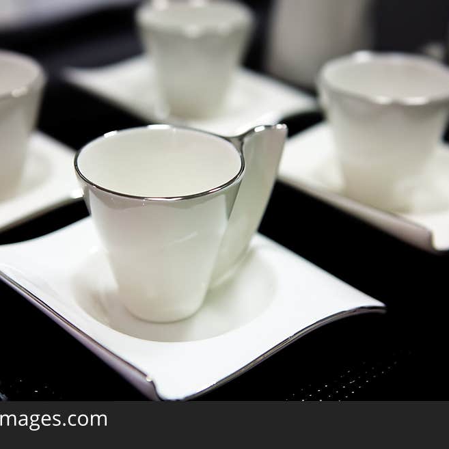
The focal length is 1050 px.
Q1. How wide is the white ceramic cup at (161,212) from the gripper's point of view? Reply in plain English.
A1. roughly 56 mm

Q2. Camera-to-white square saucer at (181,344) range? Reply in plain English.
A2. Estimated at 396 mm.

Q3. What's the z-distance of the white ceramic cup at (161,212) from the camera? Reply in plain English.
A3. It's about 392 mm away.

Q4. What is the true 3D distance from the white square saucer at (181,344) to the white ceramic cup at (161,212)? Reply in plain English.
A4. About 51 mm, straight-line.

